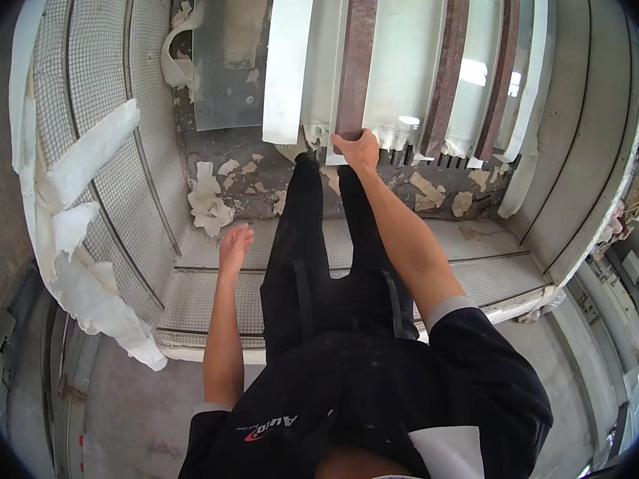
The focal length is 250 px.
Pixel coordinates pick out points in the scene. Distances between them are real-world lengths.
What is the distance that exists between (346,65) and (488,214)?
4.690ft

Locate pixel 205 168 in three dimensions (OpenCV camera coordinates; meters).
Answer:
(-0.525, -0.324, 1.016)

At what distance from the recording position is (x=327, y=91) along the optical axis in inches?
20.74

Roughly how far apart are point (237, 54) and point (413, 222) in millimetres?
904

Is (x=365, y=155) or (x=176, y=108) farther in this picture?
(x=176, y=108)

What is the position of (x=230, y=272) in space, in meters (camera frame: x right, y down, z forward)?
(-0.189, 0.070, 0.498)

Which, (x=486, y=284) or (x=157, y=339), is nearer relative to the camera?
(x=157, y=339)

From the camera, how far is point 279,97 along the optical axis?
0.497 meters

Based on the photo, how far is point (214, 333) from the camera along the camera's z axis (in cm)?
41.3

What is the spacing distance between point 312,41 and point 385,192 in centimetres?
43.0

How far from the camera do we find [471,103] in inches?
24.40

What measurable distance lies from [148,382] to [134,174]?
1635mm

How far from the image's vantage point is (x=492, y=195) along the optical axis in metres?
1.292

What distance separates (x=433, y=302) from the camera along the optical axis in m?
0.287

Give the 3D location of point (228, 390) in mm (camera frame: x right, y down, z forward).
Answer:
(-156, 259, 342)

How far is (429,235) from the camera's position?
37.7 cm

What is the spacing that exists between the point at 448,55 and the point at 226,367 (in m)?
0.882

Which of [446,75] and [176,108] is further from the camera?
[176,108]

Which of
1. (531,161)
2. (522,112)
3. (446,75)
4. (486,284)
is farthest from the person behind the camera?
(531,161)

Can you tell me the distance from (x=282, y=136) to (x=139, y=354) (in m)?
0.847

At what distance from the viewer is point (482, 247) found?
118.5cm

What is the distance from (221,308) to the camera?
0.445 metres

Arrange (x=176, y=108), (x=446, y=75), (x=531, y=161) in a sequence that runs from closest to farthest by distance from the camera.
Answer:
(x=446, y=75) < (x=176, y=108) < (x=531, y=161)
